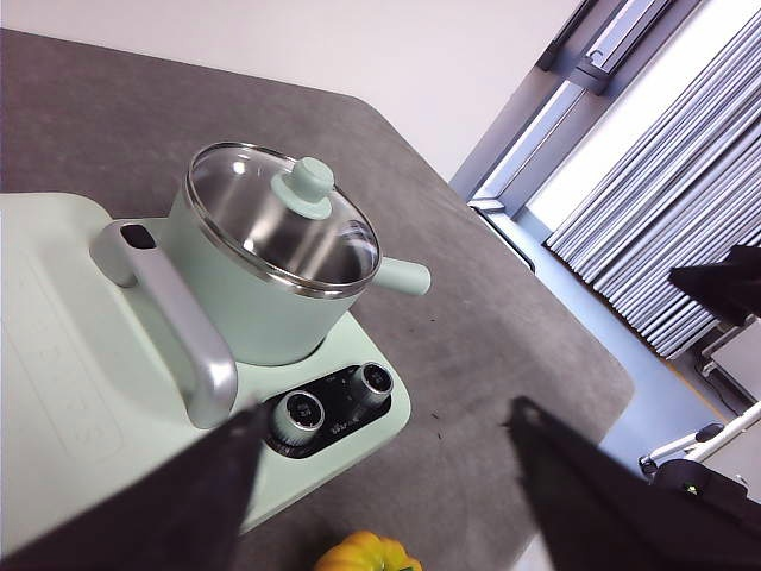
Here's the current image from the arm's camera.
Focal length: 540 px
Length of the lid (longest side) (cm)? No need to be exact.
Around 16 cm.
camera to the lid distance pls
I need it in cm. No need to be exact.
Around 39 cm.
